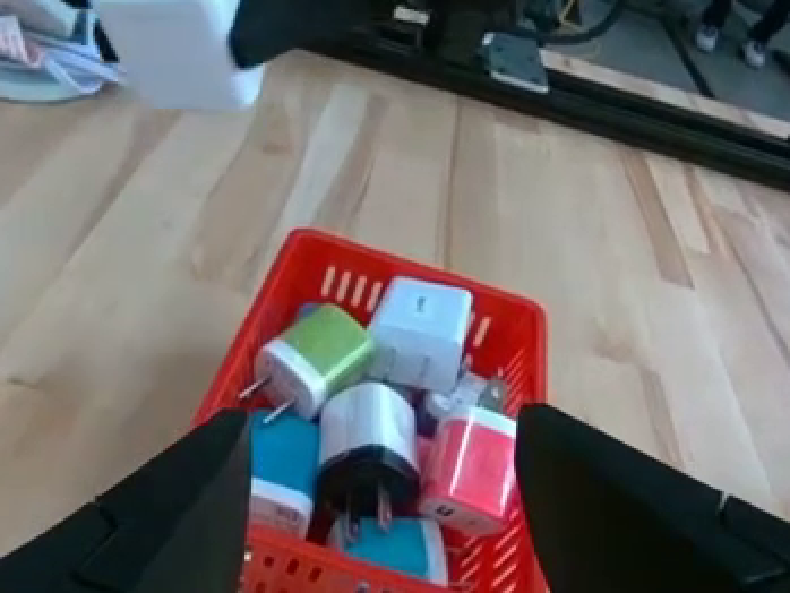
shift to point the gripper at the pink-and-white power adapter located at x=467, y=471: 3 cm to the right, then 7 cm down
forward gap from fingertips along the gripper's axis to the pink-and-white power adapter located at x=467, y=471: 11 cm
